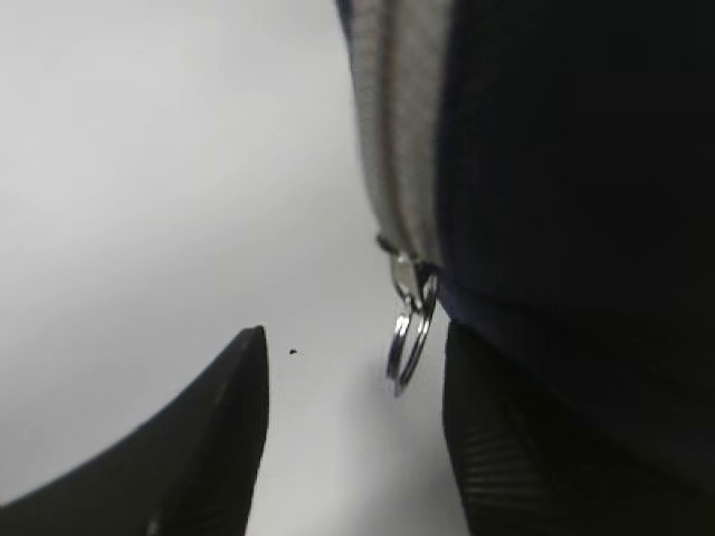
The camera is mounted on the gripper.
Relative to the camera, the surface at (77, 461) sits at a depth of 19.0 centimetres.
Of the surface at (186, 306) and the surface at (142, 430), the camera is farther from the surface at (186, 306).
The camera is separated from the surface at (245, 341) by 10.7 centimetres.
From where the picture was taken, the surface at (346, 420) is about 18.2 centimetres away.
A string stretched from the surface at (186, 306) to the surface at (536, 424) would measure 16.0 centimetres.
